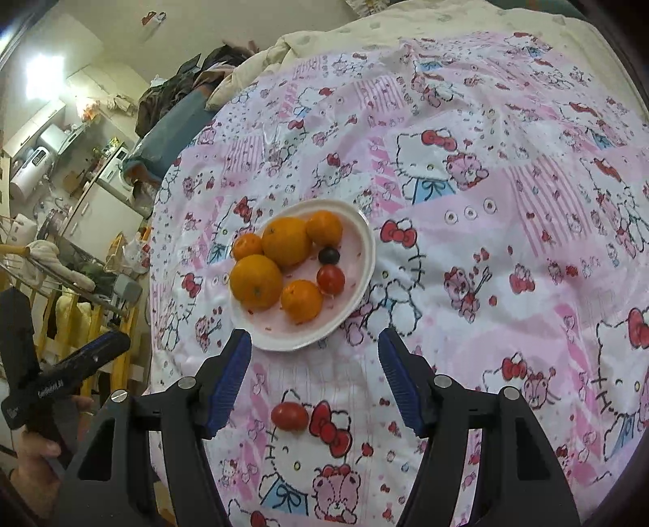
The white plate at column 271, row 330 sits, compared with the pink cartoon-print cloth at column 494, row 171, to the left in the photo.
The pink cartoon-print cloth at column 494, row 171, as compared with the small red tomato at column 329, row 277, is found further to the right in the image.
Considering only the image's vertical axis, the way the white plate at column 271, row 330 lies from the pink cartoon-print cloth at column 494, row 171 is down.
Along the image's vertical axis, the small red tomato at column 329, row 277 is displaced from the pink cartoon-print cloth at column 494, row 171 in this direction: down.
